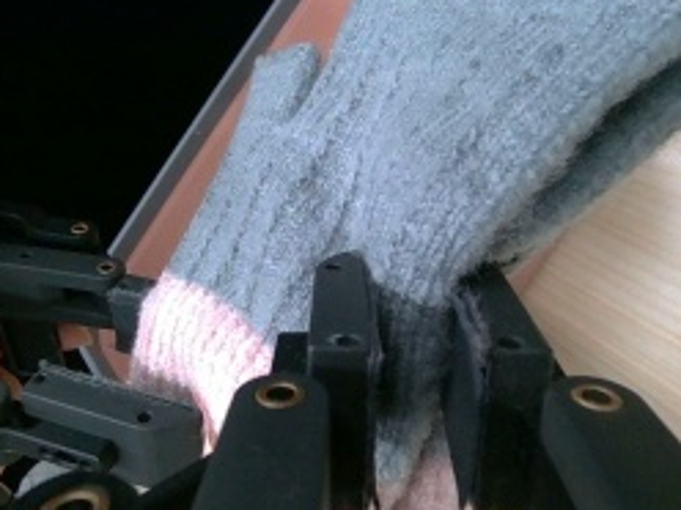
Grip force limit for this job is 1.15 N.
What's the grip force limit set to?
1.15 N
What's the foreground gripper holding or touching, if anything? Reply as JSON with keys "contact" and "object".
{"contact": true, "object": "grey and pink knit glove"}
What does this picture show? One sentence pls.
Black robot grippers handling grey knitwear with pink cuffs, seen close up.
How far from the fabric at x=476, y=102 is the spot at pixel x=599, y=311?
Roughly 0.192 meters
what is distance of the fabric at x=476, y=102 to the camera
Roughly 0.097 meters
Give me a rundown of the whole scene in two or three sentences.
A fuzzy grey knit glove with a pink cuff fills most of the view, with black gripper jaws around part of the knit in the foreground. Another black gripper is at the left, by the pink cuff. Behind them are a reddish-brown surface with a grey edge, a light wood-look surface on the right and a dark area at top left.
